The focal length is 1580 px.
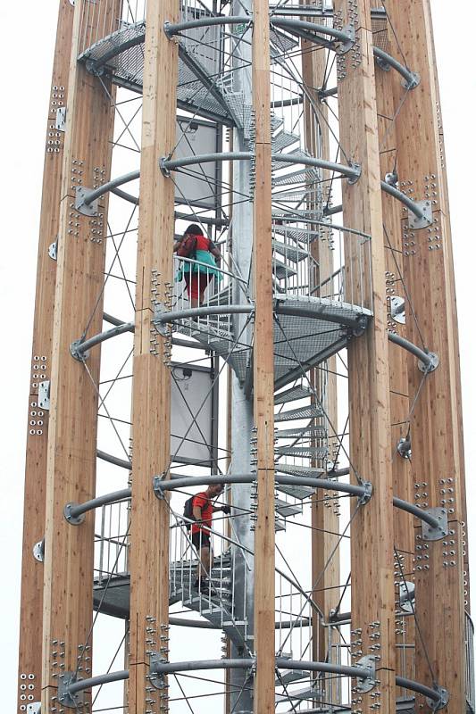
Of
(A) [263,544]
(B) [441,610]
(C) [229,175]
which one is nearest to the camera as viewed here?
(A) [263,544]

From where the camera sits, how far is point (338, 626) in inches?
1110

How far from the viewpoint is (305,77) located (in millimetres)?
30641

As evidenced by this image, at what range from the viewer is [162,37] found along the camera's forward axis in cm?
2433

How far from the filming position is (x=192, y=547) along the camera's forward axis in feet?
76.1

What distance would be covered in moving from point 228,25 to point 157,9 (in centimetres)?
519

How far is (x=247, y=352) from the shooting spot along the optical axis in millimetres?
24750

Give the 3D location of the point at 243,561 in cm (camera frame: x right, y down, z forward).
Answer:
(8, 321, 2475)

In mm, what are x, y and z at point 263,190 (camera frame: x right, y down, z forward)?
(358, -2388, 22641)

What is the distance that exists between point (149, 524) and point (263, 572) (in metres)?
2.09

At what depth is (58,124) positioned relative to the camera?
28.7 metres

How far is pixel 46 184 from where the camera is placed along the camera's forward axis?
28.4 m

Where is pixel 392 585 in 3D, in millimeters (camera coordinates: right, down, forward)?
(2213, 3269, 22625)

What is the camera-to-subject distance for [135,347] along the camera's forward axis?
23.0 meters

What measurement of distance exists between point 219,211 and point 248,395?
6292 mm

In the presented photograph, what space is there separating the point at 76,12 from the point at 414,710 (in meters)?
12.8

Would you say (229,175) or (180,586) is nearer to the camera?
(180,586)

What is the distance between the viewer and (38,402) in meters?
27.6

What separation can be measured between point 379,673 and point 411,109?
1004cm

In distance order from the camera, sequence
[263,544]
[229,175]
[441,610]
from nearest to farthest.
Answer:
[263,544], [441,610], [229,175]

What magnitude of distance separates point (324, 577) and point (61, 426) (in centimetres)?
684

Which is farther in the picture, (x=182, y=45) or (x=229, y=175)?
(x=229, y=175)

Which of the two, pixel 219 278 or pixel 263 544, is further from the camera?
pixel 219 278
